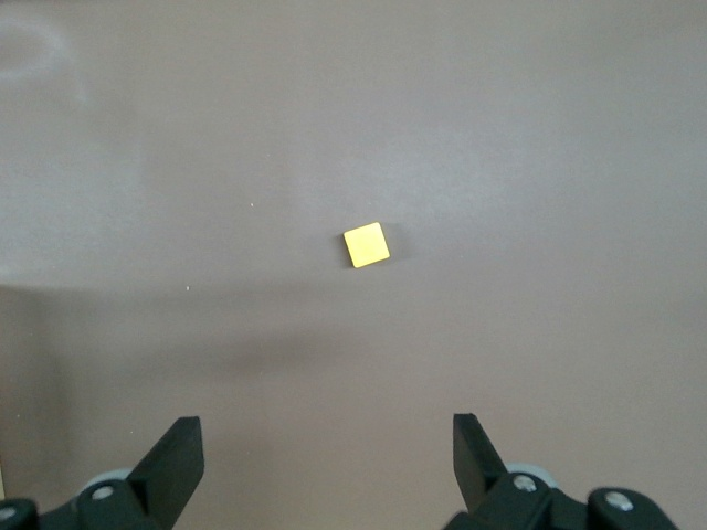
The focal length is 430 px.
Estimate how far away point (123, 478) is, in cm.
11.2
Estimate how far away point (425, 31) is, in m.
0.589
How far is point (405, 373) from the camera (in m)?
0.636
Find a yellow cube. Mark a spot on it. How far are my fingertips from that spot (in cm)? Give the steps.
Where the fingertips would meet: at (328, 422), depth ≈ 16.4 cm
Yellow cube: at (367, 245), depth ≈ 58.3 cm
Forward = object depth - fingertip depth = 58.3 - 16.4 = 41.9 cm
Right of the fingertips ≈ 2.6 cm
Down from the fingertips ≈ -8.8 cm
Total distance = sqrt(forward^2 + right^2 + down^2) = sqrt(41.9^2 + 2.6^2 + (-8.8)^2) = 42.9 cm
